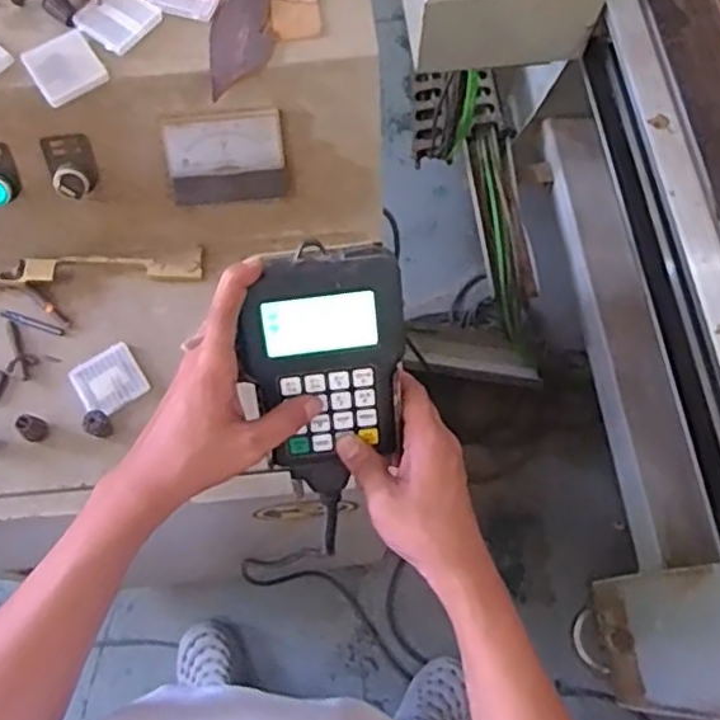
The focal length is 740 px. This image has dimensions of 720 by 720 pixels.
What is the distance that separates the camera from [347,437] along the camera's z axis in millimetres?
514

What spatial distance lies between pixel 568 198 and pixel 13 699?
4.443 ft

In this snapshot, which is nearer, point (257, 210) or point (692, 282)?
point (257, 210)

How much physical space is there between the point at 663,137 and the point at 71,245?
0.756 m

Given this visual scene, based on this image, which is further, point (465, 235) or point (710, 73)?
point (465, 235)

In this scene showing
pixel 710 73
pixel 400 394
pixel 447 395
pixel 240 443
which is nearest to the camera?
pixel 240 443

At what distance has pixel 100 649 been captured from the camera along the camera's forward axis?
1449 mm

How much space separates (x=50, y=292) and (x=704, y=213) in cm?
76.8

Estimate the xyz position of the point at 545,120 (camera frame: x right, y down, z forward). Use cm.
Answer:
(38.6, -50.2, 153.1)

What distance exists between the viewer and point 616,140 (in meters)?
1.076

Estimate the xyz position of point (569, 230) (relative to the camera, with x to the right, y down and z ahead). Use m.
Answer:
(0.422, -0.264, 1.504)

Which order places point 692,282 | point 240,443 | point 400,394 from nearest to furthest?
point 240,443
point 400,394
point 692,282

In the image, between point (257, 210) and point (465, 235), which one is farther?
point (465, 235)

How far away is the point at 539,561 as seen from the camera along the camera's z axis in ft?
5.022

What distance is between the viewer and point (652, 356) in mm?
1275

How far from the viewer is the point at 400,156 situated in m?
1.800

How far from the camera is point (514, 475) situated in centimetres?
160.5

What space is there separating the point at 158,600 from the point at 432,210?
104.8cm

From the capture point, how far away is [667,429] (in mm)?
1251

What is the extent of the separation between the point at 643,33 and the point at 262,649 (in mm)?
1244

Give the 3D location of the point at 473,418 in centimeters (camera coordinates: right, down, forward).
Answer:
(24.7, 12.5, 166.4)

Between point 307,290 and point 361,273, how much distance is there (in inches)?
1.38

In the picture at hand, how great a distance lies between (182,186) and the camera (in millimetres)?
636
